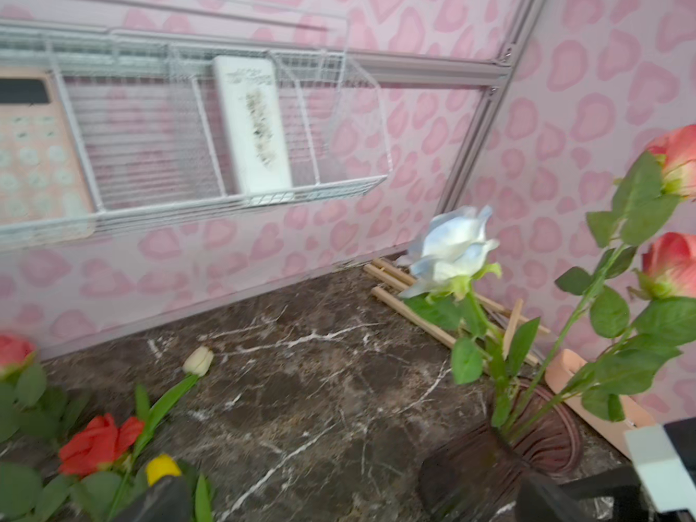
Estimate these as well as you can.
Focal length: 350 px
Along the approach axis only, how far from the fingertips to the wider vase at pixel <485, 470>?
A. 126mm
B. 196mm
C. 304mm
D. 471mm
B
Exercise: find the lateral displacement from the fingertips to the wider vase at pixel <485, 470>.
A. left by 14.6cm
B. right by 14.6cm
B
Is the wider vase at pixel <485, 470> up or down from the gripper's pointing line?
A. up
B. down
B
